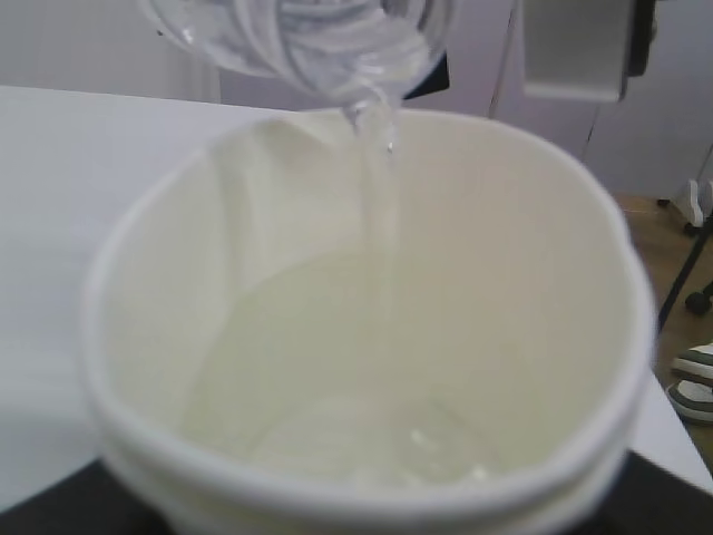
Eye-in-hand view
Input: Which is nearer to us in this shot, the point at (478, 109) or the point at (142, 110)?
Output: the point at (142, 110)
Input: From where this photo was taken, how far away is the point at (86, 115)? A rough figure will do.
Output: about 41 cm
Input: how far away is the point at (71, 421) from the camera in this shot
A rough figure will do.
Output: about 19 cm
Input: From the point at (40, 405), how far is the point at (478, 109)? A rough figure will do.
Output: about 165 cm
